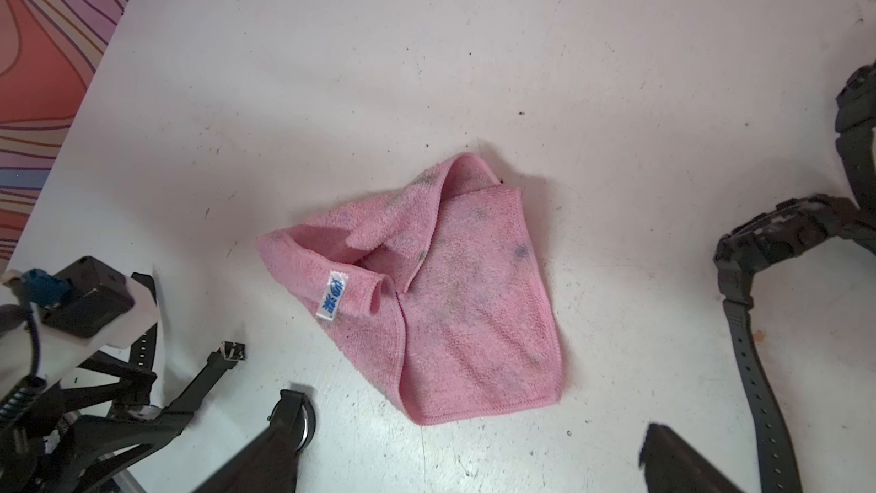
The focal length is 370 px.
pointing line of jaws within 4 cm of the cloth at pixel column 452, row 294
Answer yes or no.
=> no
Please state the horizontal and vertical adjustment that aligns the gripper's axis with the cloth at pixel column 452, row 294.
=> 1.5 cm left, 6.6 cm down
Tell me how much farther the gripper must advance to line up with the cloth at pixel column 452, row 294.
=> 15.7 cm
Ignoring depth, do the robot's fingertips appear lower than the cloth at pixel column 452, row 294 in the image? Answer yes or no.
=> yes
